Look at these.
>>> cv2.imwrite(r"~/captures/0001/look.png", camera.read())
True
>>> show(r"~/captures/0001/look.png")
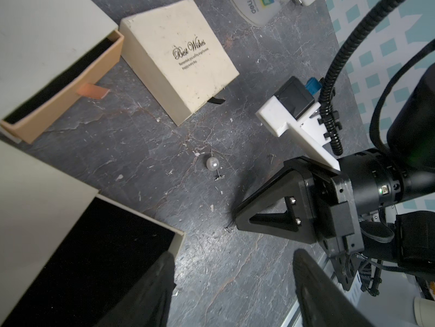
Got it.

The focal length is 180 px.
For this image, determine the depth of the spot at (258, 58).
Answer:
Close to 11 inches.
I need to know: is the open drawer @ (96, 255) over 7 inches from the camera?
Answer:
no
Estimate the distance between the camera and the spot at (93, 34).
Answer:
I'd estimate 5 inches.
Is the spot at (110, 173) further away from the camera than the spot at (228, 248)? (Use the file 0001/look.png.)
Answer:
no
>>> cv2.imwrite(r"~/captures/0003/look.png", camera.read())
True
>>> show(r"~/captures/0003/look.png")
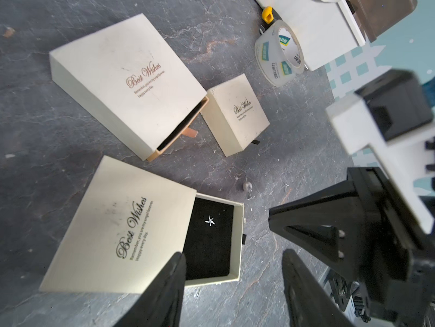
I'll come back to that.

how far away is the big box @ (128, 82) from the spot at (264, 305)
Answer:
Close to 11 inches.
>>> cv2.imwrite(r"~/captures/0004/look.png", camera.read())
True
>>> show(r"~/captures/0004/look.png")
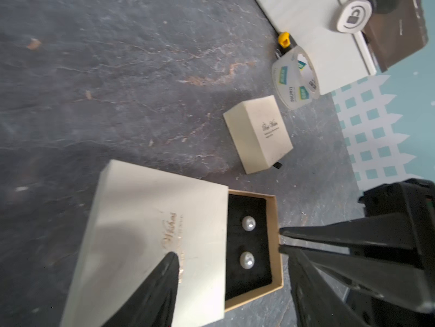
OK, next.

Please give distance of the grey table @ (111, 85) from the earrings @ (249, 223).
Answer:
It comes to 7 inches.
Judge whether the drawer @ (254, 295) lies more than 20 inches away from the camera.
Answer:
no
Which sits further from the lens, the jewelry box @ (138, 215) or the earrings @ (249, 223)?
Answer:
Looks like the earrings.
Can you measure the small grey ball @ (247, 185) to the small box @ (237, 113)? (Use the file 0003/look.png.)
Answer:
Roughly 4 inches in a straight line.
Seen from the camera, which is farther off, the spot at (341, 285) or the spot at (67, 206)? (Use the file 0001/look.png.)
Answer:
The spot at (341, 285) is the farther one.
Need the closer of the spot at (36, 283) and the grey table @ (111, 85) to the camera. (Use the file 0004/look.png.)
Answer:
Pretty sure it's the spot at (36, 283).
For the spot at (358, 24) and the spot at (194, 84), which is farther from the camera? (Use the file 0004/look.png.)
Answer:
The spot at (358, 24) is farther.
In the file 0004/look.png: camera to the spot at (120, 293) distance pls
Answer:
Approximately 4 inches.
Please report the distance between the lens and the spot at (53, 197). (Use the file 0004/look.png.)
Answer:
5 inches from the camera.
